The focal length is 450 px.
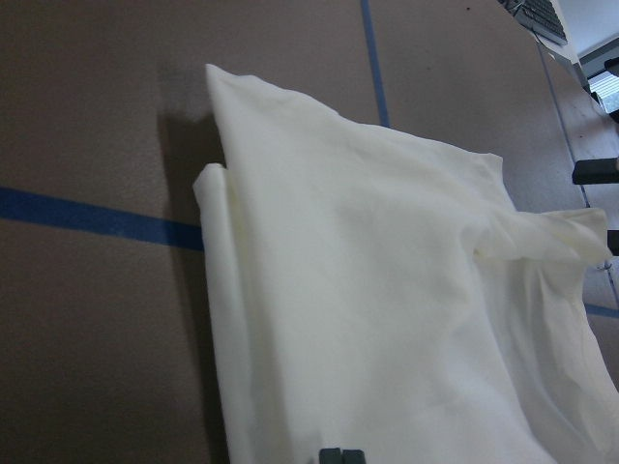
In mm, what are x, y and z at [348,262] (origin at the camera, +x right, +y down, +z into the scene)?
(19, 13, 215)

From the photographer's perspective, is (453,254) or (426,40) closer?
(453,254)

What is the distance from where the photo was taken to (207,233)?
17.3 cm

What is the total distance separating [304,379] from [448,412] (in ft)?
0.286

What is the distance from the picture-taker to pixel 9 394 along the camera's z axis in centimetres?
12.1

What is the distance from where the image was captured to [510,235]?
321 millimetres

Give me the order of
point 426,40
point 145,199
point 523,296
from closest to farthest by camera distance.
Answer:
1. point 145,199
2. point 523,296
3. point 426,40

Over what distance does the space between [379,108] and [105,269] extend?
0.686ft

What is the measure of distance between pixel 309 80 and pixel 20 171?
0.160 metres

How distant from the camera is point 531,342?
0.316 m

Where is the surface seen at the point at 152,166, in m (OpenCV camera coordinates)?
(-0.060, -0.026, 0.172)

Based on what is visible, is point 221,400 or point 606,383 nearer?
point 221,400

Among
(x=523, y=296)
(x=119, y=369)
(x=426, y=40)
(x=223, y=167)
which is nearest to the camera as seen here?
(x=119, y=369)

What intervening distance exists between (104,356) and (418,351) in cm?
14.1

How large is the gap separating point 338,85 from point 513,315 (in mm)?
197

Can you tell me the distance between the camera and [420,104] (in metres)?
0.338

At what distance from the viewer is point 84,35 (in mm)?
171

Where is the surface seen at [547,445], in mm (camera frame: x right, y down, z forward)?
(158, 140, 298)

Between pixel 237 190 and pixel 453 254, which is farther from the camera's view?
pixel 453 254

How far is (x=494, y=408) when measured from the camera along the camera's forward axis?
0.782 feet

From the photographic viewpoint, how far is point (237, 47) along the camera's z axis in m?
0.224

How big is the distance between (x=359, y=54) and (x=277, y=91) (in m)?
0.107

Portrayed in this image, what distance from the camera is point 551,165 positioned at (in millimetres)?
509
